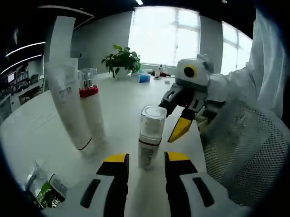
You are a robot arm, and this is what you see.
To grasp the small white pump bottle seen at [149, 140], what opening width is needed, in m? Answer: Around 0.027 m, I'd say.
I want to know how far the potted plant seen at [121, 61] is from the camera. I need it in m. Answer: About 0.785 m.
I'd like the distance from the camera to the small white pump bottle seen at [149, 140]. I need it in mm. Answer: The small white pump bottle seen at [149, 140] sits about 109 mm away.
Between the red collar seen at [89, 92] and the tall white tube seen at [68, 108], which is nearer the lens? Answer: The tall white tube, I think.
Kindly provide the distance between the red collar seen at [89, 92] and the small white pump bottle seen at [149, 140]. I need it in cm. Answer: Somewhere around 12.6 cm.
